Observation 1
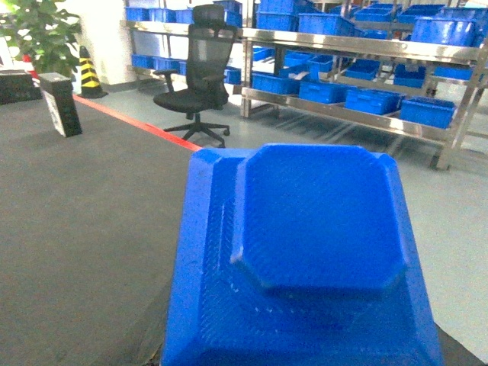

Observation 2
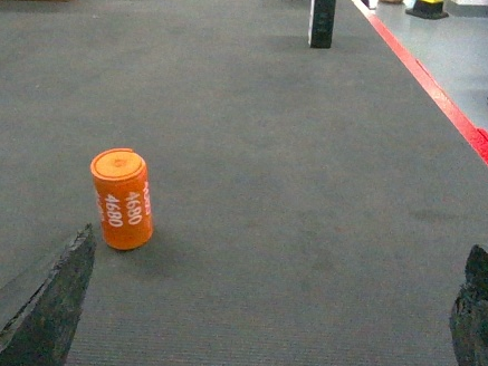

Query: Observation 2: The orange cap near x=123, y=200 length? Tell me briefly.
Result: Probably 0.089 m.
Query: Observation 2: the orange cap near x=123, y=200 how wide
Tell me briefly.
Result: I'd put it at 0.042 m.
